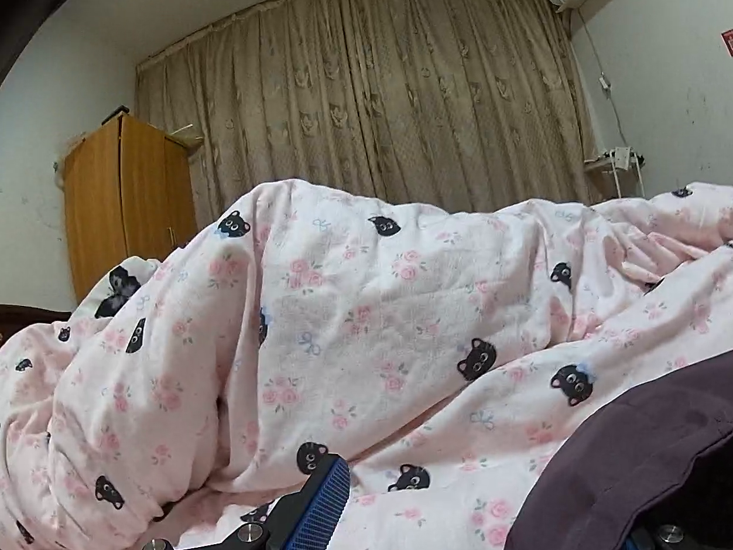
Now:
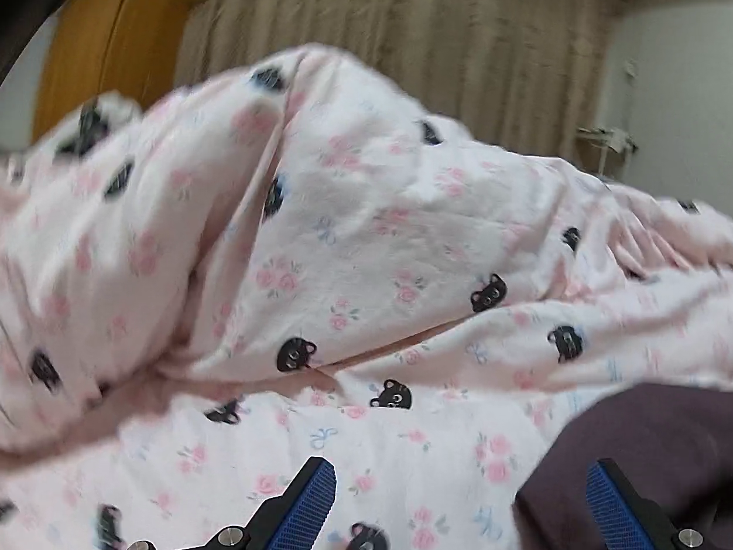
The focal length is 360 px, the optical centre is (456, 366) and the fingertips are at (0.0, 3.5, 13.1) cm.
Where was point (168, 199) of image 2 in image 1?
[175, 346]
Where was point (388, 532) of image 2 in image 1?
out of view
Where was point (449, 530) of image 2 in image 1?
out of view
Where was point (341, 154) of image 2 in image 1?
[305, 273]
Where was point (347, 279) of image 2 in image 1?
[338, 382]
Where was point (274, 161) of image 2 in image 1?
[257, 293]
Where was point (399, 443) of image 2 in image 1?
[395, 521]
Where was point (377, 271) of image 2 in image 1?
[361, 368]
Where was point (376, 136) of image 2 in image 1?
[332, 247]
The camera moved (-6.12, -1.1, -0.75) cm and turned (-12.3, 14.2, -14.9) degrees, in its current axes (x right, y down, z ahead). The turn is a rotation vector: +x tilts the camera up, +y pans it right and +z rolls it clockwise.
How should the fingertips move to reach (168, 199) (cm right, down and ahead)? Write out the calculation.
In image 1: (175, 346)
Lens distortion: significant, but it mostly cancels in the depth
With the camera's turn undone = (175, 346) rotated by (12.3, -14.2, 14.9) degrees = (-3, 134)
Parallax in x = -3 − 168 = -171 px
Pixels from centre = -3 − 456 = -459 px
Depth = (focal length × move right − pixels from centre × move ahead) ÷ parallax = (360 × (-6.12) − (-459) × (-0.75)) ÷ (-171) = (-2203.2 − 344.25) ÷ (-171) = -2547.45 ÷ (-171) = 14.9 cm
Right of the camera ≈ -17.6 cm
Down from the camera ≈ -10.2 cm
From the fingertips = (right, down, depth) − fingertips = (-17.6, -10.2, 14.9) − (0.0, 3.5, 13.1) = (-17.6, -13.7, 1.8) cm
Would closing now pinch that exact spot? no
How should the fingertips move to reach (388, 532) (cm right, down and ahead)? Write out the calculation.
In image 1: out of view, so can't triangulate
Estimated depth ≈ 15.0 cm
Right of the camera ≈ -3.1 cm
Down from the camera ≈ 7.6 cm
From the fingertips = (right, down, depth) − fingertips = (-3.1, 7.6, 15.0) − (0.0, 3.5, 13.1) = (-3.1, 4.1, 1.9) cm
Would closing now pinch that exact spot? no
